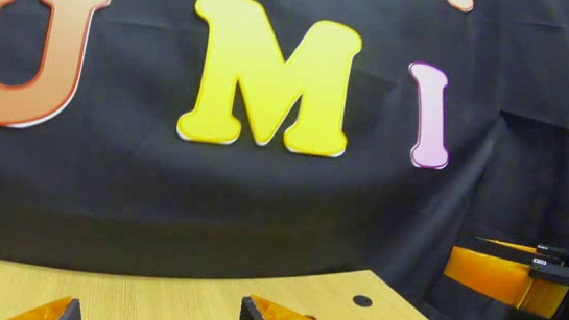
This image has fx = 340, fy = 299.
Taking depth into account, the light wooden tabletop located at <132, 311> and the point at <138, 289> are 2.7 inches apart.
Measured from the camera, the light wooden tabletop located at <132, 311> is 18.5 inches away.
Measured from the camera, the point at <354, 101> is 25.8 inches away.
The point at <344, 96> has a depth from the camera of 25.2 inches.
The distance between the lens and the point at <305, 146> is 24.5 inches.
The distance from the camera to the point at <425, 131> is 30.4 inches.
From the viewpoint of this photo, the point at <209, 192> is 21.9 inches away.
